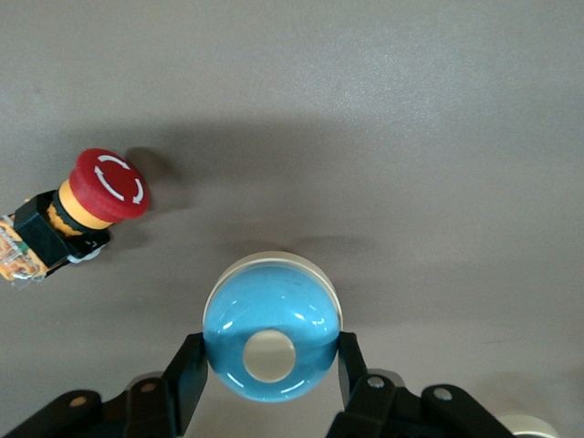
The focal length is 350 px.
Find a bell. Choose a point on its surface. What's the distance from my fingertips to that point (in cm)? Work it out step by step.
Where the fingertips would meet: at (270, 349), depth: about 16.4 cm
Bell: at (273, 339), depth: about 13.3 cm
Forward = object depth - fingertip depth = 13.3 - 16.4 = -3.1 cm
Right of the fingertips: about 0.3 cm
Down from the fingertips: about -1.5 cm
Straight-line distance = sqrt(forward^2 + right^2 + down^2) = sqrt((-3.1)^2 + 0.3^2 + (-1.5)^2) = 3.5 cm
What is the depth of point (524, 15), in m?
0.16
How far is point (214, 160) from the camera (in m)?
0.18
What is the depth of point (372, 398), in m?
0.10
